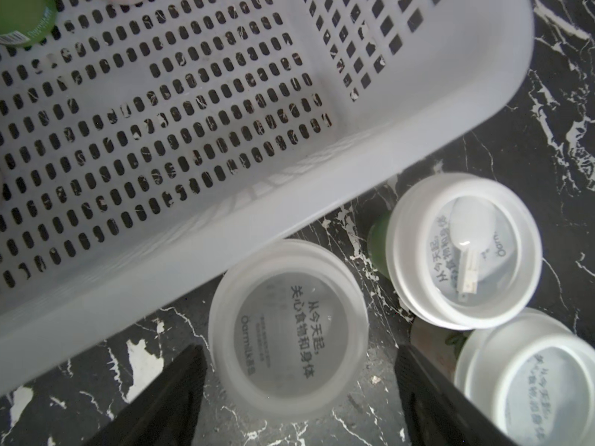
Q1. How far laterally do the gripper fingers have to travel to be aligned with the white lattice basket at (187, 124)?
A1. Left by 3.1 inches

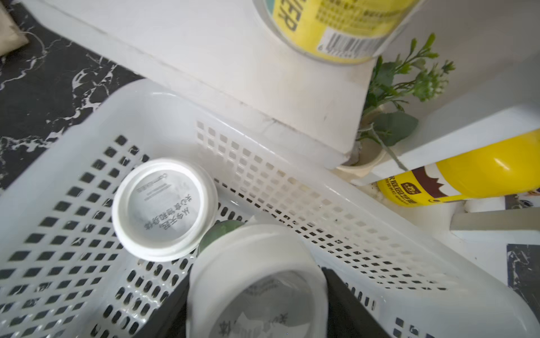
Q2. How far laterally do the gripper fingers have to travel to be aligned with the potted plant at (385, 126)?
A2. Right by 4.2 inches

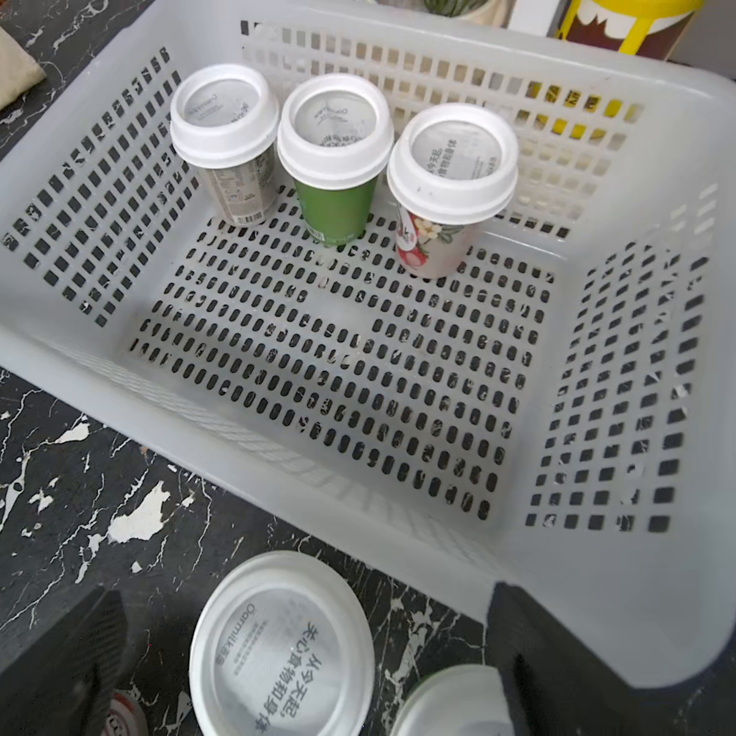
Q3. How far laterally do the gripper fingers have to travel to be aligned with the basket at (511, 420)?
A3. Right by 4.8 inches

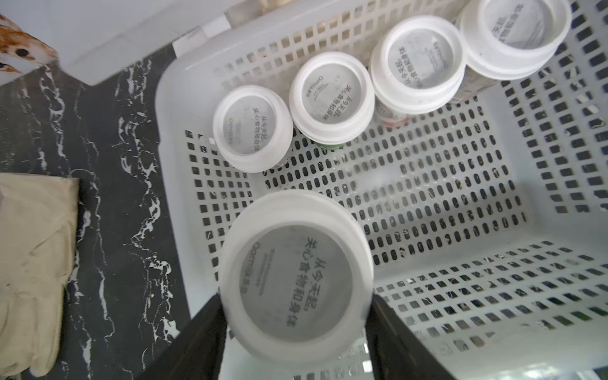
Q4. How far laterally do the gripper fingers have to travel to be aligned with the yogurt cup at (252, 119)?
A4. Left by 1.6 inches

